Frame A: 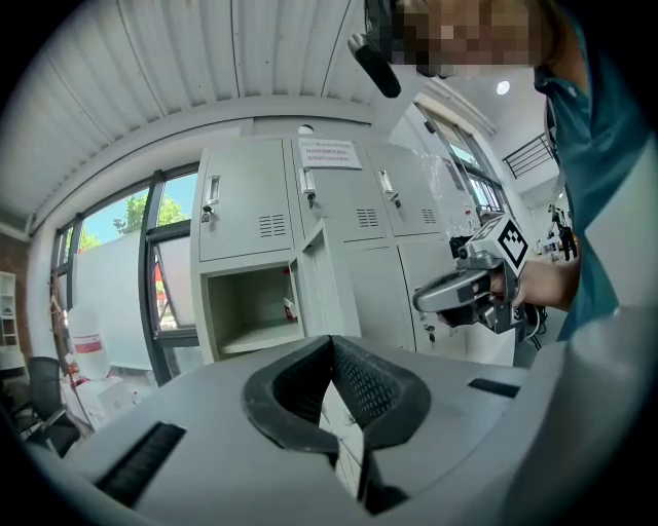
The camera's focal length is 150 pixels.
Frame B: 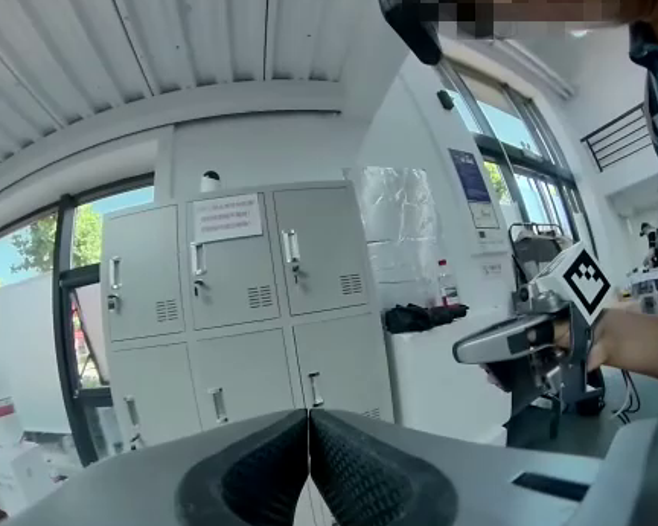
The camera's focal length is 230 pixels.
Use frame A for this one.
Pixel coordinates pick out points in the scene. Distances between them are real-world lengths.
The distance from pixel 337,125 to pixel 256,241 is 1469 mm.
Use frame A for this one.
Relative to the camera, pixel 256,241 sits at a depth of 401 mm.
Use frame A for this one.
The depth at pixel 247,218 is 406 mm.
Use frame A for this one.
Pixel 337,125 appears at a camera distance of 1187 mm.
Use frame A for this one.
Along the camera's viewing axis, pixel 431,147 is 1490 mm out.
